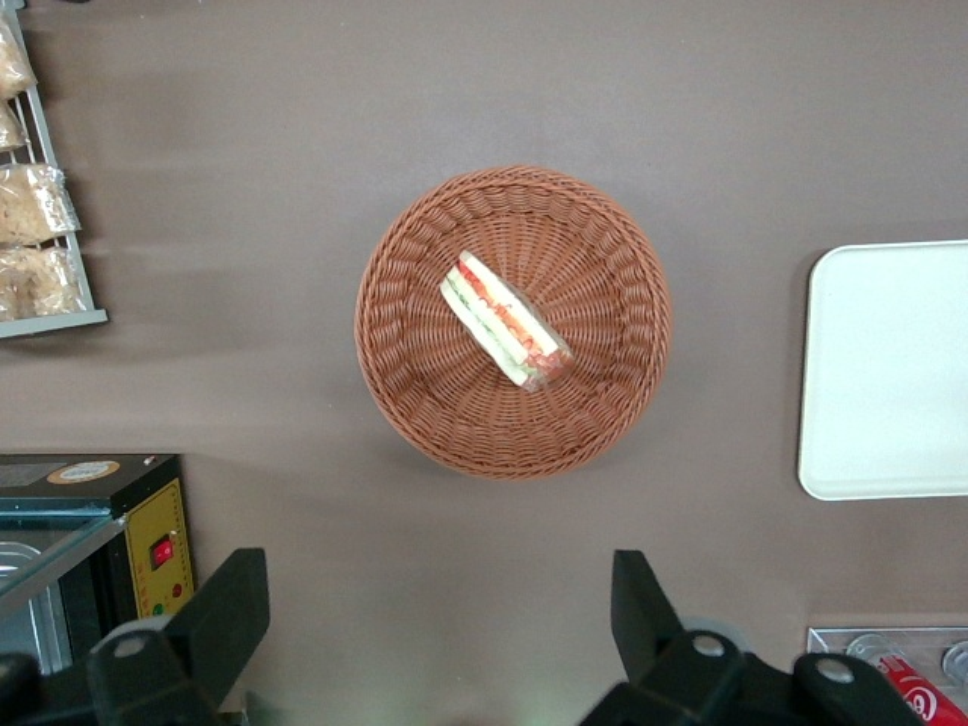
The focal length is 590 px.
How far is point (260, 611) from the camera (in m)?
0.143
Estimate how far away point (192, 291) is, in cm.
60.0
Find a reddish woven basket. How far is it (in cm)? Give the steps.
Position in the image: (410, 378)
Opposite edges: (401, 434), (624, 212)
Size in the image = √((624 − 401)² + (434 − 212)²) = 315 px
Physical size ≈ 29.1 cm
Depth = focal length × physical size / size in the image = 590 × 29.1 / 315 = 54.5 cm
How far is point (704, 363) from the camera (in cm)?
60.0
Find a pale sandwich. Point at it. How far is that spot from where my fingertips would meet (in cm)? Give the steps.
Where the fingertips would meet: at (444, 558), depth ≈ 16.3 cm
Pale sandwich: at (505, 321), depth ≈ 49.4 cm
Ahead = object depth − fingertip depth = 49.4 − 16.3 = 33.1 cm
Right of the fingertips ≈ 2.7 cm
Down from the fingertips ≈ -9.4 cm
Total distance = √(ahead² + right² + down²) = √(33.1² + 2.7² + (-9.4)²) = 34.5 cm
